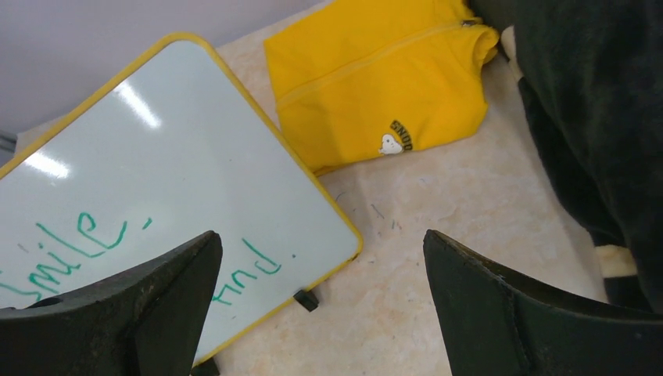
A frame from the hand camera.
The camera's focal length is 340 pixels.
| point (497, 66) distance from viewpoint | 16.7 inches |
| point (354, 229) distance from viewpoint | 14.4 inches |
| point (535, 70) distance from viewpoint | 12.5 inches |
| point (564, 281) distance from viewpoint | 13.1 inches |
